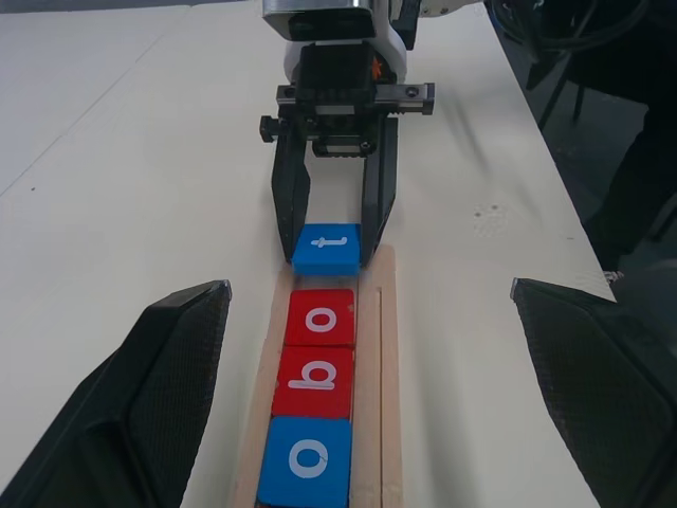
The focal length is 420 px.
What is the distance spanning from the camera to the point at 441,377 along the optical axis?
17.8 centimetres

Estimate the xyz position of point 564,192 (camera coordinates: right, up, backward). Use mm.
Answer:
(139, 41, -254)

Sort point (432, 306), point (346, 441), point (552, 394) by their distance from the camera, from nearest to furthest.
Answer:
point (552, 394) → point (346, 441) → point (432, 306)

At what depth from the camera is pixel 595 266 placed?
214 mm

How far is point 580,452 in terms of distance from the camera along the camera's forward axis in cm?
7.7

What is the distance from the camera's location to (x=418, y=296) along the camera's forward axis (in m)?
0.208

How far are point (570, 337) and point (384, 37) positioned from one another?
0.166m

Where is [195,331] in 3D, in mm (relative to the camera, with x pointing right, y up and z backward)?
(-28, -14, -81)

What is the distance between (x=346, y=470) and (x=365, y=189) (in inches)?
4.87

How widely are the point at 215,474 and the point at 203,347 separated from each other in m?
0.099

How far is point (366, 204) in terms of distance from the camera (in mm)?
202

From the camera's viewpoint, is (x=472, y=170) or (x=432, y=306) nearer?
(x=432, y=306)

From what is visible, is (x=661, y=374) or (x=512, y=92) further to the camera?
(x=512, y=92)

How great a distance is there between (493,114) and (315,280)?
209 millimetres

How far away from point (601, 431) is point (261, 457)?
0.119 meters

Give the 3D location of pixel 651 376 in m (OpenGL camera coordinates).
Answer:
(0.047, -0.018, -0.061)

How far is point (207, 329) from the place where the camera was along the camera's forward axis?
0.292ft

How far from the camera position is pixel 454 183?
26.7cm

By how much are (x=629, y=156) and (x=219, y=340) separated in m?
1.150

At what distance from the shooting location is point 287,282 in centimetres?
21.7

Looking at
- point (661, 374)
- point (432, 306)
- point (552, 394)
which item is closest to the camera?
point (661, 374)

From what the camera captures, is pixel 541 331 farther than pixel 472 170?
No

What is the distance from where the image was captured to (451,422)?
164mm
